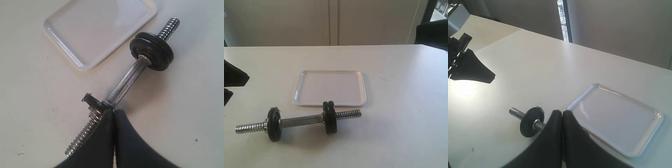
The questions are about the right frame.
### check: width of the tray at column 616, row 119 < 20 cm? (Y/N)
N

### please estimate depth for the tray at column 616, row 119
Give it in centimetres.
54.1 cm

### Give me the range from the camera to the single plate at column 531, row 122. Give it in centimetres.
51.1 cm

